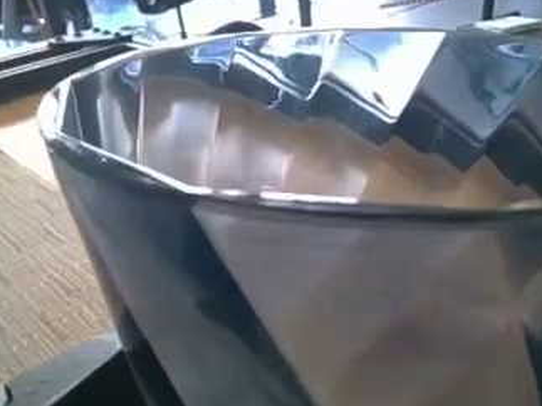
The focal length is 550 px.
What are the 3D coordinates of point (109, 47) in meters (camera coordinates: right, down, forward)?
(-0.151, -0.145, 0.538)

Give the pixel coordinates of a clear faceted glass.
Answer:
[393,257]

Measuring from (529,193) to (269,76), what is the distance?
0.224 ft

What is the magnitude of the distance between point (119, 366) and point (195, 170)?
54 millimetres

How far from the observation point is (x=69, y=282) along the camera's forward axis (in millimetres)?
246

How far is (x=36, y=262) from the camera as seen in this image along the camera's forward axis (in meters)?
0.265

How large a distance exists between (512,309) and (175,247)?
3.9 centimetres

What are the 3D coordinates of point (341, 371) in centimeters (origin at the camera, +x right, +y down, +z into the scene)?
(0.9, 2.1, 6.6)

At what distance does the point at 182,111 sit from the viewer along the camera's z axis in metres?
0.124

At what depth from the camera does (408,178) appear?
142 millimetres

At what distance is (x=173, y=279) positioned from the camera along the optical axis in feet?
0.212

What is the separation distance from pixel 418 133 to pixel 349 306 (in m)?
0.091

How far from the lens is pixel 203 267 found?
0.203ft

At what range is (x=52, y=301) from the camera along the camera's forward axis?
236 mm

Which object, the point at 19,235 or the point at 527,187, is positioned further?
the point at 19,235

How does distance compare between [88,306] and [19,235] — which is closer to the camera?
[88,306]

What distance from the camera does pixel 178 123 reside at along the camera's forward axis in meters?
0.124

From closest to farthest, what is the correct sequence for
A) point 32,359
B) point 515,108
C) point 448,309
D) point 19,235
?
point 448,309
point 515,108
point 32,359
point 19,235
